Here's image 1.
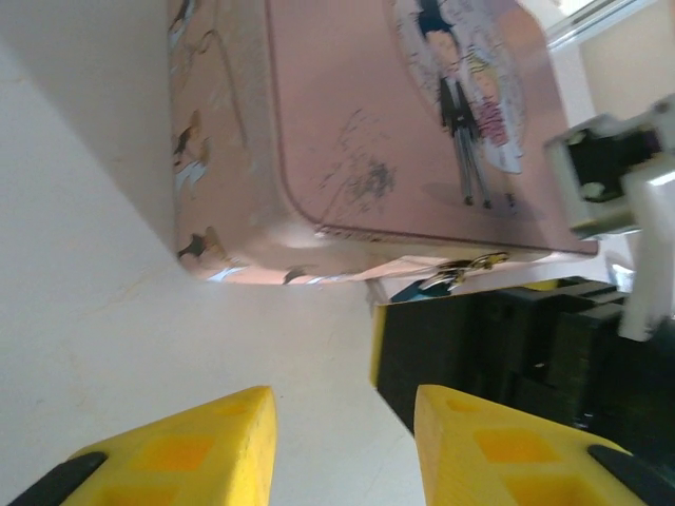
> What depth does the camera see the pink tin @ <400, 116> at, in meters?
roughly 0.161 m
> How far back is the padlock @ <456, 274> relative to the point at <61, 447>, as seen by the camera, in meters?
roughly 0.068 m
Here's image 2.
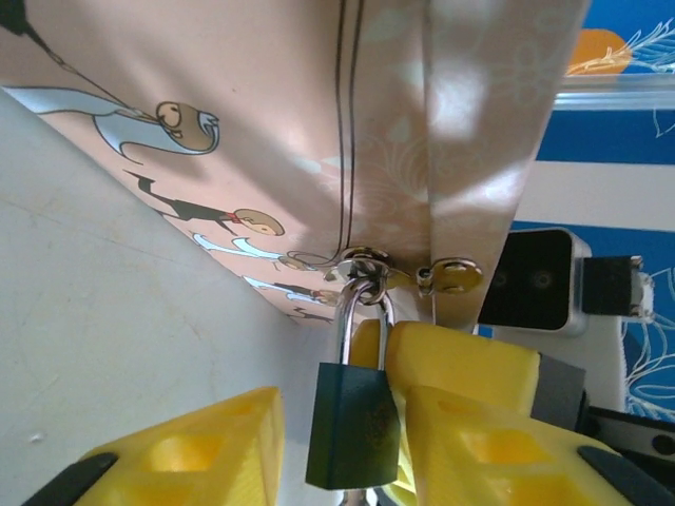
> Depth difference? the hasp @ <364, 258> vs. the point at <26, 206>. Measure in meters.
roughly 0.026 m
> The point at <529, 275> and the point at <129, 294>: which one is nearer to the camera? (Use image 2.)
the point at <129, 294>
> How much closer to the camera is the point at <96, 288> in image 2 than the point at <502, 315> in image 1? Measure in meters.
0.040 m
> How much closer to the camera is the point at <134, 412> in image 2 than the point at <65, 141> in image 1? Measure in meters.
0.052 m
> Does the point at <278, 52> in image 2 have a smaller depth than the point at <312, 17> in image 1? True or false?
true
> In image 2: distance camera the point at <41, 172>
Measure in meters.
roughly 0.078 m
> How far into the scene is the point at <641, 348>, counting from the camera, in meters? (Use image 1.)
roughly 0.119 m
